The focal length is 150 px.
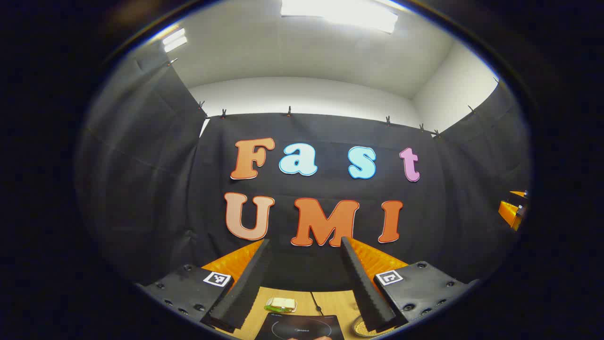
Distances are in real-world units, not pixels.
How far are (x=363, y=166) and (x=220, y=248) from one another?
0.988 m

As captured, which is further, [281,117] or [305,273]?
[281,117]

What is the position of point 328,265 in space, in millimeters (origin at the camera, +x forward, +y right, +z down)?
(614, 136, 538)

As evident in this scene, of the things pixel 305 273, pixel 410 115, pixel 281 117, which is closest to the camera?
pixel 305 273

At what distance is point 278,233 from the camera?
0.685m

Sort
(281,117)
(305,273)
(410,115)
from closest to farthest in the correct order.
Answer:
(305,273) < (281,117) < (410,115)

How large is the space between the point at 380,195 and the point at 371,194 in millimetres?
51

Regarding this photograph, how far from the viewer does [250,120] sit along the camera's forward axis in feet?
2.882

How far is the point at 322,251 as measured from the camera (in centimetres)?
64.3

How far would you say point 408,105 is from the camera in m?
1.666

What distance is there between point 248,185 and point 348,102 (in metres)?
1.602

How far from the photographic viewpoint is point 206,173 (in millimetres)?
787

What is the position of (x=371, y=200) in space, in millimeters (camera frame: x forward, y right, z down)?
(691, 353, 169)

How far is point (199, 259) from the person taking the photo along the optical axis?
0.660 m

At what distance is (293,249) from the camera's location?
0.652 meters

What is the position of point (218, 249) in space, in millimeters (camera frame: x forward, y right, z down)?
(697, -504, 533)

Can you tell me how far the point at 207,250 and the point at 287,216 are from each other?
2.002 ft

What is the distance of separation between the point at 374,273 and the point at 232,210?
2.557ft

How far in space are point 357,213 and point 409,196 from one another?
337 millimetres

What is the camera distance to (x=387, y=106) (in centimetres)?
163.6

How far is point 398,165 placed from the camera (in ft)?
2.435

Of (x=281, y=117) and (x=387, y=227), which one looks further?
(x=281, y=117)
